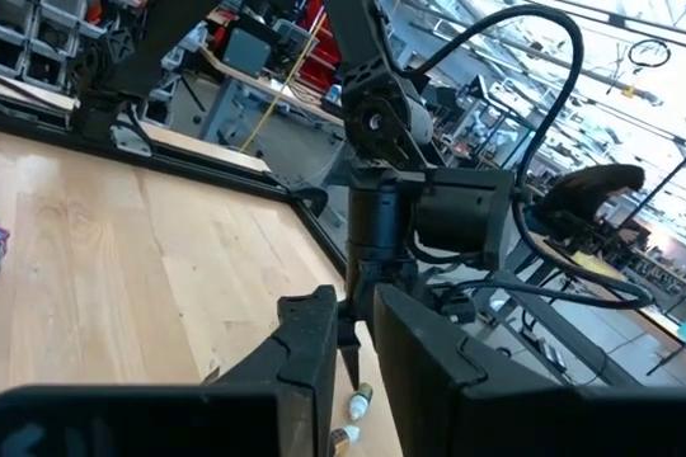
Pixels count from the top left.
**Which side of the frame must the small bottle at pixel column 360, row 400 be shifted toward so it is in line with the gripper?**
left

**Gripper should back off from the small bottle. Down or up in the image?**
up

